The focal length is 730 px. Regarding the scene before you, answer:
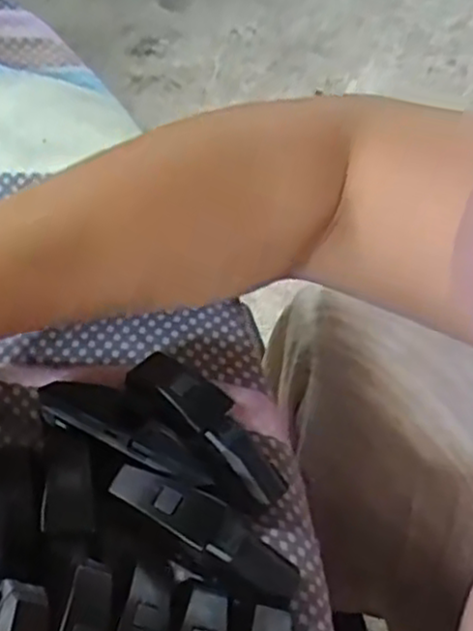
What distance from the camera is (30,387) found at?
271mm

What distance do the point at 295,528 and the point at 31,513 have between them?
0.318 feet

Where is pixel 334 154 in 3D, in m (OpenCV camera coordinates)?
(0.035, -0.059, 0.290)

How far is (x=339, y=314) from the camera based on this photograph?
1.236ft

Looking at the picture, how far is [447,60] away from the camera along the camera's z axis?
1.86 meters

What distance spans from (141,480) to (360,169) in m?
0.14

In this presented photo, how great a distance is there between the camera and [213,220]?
29.3cm

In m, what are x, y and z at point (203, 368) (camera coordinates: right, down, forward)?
(-0.014, 0.022, 0.296)

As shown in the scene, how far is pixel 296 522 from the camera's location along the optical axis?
265mm

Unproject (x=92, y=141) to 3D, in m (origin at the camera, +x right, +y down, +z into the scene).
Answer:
(-0.071, -0.083, 0.358)

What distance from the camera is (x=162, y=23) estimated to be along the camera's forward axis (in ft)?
6.13

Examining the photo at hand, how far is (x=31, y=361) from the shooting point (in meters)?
0.29

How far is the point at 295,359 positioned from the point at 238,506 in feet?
0.51

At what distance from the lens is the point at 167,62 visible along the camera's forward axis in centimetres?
173.1

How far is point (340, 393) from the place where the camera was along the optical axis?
0.39 meters
